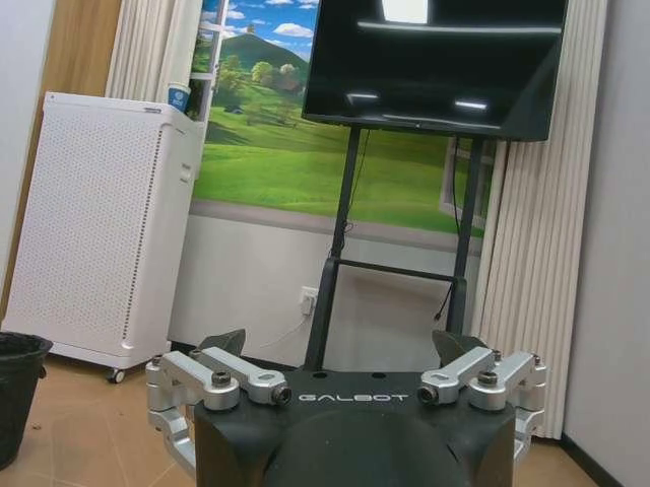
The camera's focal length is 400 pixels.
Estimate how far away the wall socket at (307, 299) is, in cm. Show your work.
Actual size ~ 13.5 cm
Edge pixels: (304, 316), (310, 287)
Apparent size = sqrt((310 - 304)**2 + (316 - 287)**2) = 30 px
Depth = focal length * actual size / apparent size = 400 * 13.5 / 30 = 180.0 cm
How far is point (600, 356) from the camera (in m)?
1.365
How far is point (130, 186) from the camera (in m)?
1.474
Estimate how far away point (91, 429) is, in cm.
111.3
